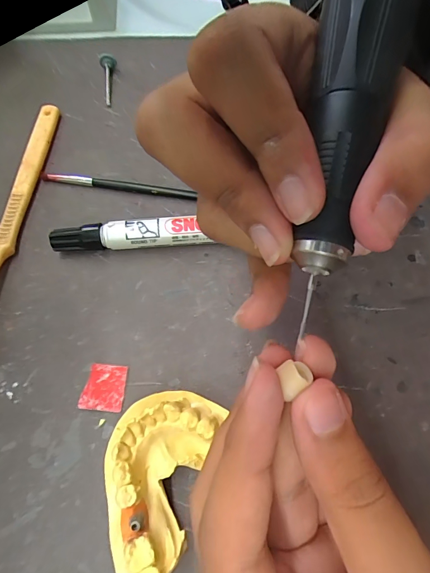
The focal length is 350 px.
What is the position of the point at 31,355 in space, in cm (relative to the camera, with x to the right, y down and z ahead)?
(-8.8, 3.3, 16.8)

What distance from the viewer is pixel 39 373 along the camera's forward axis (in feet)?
0.540

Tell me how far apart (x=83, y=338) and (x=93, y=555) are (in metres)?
0.089

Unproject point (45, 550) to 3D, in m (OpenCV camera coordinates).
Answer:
(-0.067, 0.104, 0.137)

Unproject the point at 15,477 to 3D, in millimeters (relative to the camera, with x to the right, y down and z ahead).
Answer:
(-85, 81, 147)

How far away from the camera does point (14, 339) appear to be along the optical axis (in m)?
0.171

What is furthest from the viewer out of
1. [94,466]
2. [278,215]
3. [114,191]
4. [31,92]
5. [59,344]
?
[31,92]

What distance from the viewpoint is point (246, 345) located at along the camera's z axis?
17.0cm

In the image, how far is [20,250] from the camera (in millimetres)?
189

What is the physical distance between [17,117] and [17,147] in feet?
0.101

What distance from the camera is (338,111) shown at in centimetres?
9.1

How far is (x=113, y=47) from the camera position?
0.834 ft

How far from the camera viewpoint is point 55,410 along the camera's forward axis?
158mm

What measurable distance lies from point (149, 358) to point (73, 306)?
0.049m

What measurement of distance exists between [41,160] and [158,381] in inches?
5.87

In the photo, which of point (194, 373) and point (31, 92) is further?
point (31, 92)

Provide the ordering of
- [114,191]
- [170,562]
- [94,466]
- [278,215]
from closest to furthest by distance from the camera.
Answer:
[278,215]
[170,562]
[94,466]
[114,191]

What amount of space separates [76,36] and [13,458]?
0.930 feet

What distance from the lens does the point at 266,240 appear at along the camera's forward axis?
0.091 meters

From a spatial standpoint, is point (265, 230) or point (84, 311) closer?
point (265, 230)

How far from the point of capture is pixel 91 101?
0.235 metres

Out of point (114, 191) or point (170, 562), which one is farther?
point (114, 191)
